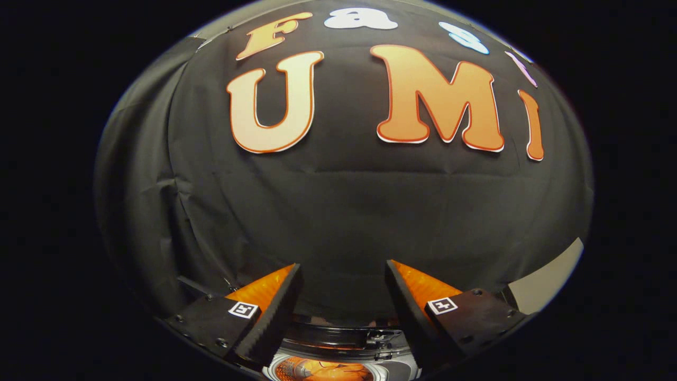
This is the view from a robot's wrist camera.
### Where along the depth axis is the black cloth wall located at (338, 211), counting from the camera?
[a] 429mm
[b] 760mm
a

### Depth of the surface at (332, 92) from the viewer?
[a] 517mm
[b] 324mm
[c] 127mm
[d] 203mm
b

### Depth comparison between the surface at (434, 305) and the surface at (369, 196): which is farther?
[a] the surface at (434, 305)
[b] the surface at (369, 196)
b

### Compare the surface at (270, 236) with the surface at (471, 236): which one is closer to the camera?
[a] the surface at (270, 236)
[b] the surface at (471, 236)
b

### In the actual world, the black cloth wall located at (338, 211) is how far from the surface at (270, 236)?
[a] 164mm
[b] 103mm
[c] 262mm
c

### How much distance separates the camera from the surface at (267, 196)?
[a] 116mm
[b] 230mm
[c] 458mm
c

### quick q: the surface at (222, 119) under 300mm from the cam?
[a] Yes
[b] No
b

